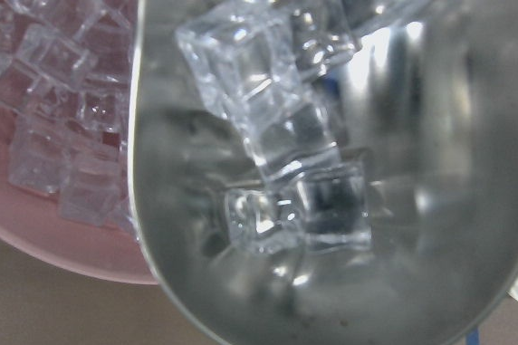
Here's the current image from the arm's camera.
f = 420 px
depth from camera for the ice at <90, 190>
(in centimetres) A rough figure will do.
About 19 centimetres.
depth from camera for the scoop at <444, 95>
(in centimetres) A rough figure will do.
About 12 centimetres.
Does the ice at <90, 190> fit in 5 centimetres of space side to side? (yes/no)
Yes
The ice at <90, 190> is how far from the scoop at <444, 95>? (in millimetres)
The distance is about 151 millimetres.
